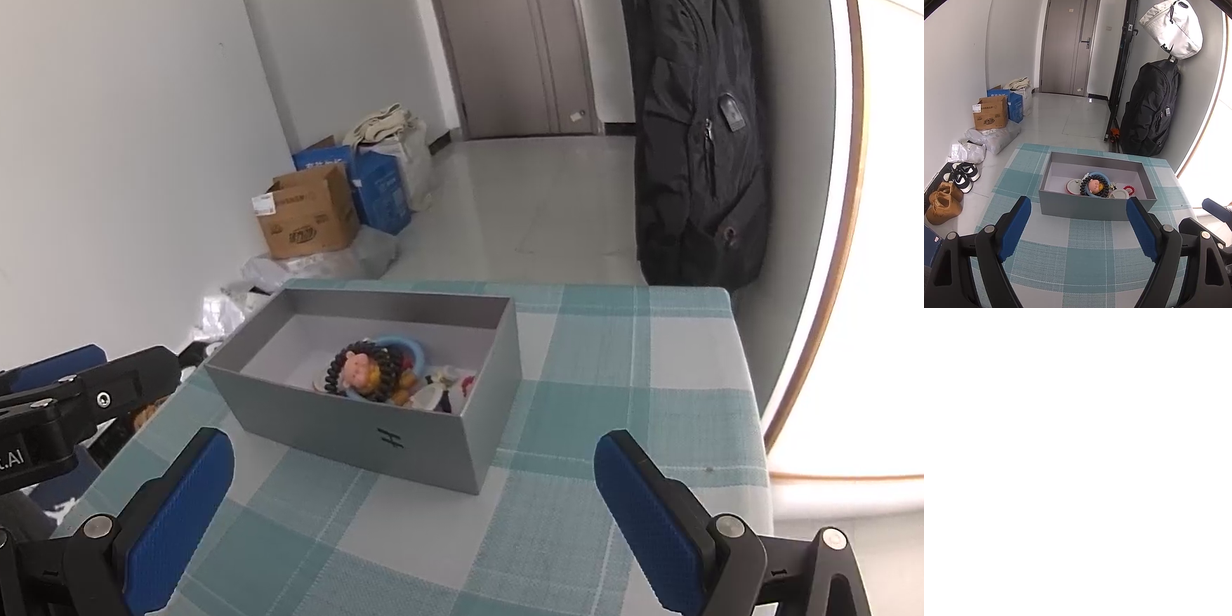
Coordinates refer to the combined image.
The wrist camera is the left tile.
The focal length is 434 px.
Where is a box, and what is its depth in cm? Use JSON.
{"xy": [362, 421], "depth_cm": 20.9}
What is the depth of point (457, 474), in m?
0.205
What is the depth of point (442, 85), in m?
2.391
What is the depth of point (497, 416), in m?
0.228
